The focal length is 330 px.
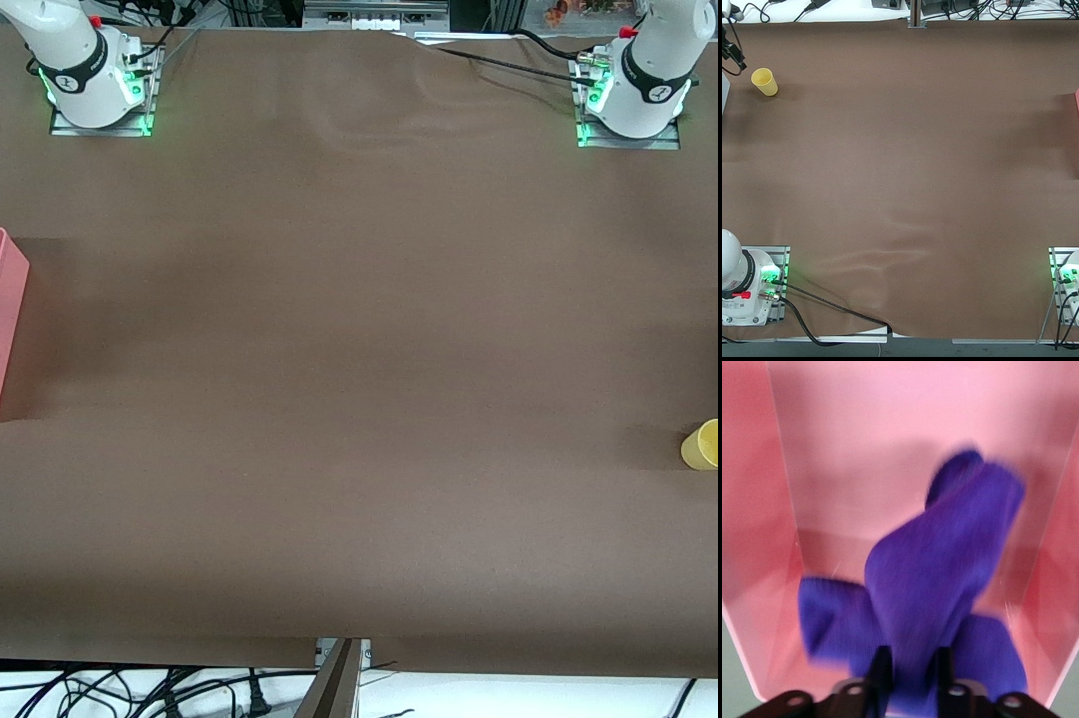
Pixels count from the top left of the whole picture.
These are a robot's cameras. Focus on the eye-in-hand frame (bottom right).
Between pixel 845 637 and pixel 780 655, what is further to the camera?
pixel 780 655

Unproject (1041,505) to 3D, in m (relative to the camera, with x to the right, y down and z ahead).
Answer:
(0.118, -0.028, 0.262)

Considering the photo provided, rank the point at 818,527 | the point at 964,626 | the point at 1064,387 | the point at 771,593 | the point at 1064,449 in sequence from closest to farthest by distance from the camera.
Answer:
the point at 964,626
the point at 1064,387
the point at 1064,449
the point at 771,593
the point at 818,527

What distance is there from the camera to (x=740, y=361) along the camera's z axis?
0.21 meters

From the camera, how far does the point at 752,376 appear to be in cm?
22.2

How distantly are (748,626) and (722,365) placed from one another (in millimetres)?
172

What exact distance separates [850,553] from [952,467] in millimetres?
141

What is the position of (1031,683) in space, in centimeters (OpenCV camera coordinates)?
(11.7, 12.9, 27.7)

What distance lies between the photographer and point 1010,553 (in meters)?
0.29

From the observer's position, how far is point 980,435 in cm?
23.8

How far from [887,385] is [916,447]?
0.05m

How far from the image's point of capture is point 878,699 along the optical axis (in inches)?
5.01

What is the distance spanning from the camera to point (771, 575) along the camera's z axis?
0.910 feet

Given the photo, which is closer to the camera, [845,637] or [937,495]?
[845,637]

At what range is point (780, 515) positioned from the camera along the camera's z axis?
27.9 centimetres

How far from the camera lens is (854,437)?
0.25m

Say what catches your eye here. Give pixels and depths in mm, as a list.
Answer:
- cloth (938, 576): 160 mm

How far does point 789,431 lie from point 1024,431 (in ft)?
0.57
